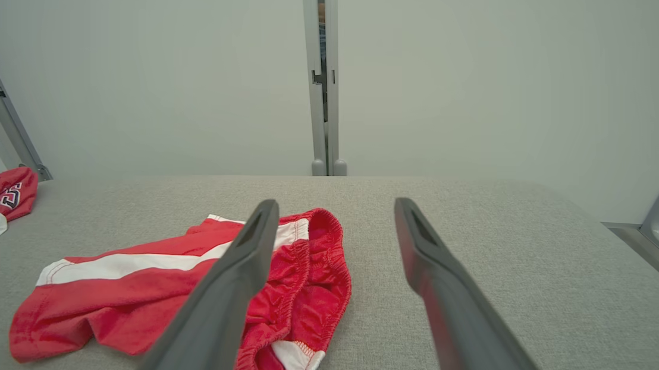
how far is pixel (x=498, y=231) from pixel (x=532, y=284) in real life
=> About 0.089 m.
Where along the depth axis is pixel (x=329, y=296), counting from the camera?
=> About 0.285 m.
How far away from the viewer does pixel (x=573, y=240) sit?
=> About 0.374 m.
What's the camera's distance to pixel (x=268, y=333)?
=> About 0.240 m.
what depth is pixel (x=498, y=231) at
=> About 0.386 m.
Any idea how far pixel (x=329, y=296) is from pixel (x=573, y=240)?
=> About 0.331 m.
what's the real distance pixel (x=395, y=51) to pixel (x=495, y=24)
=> About 0.239 m.
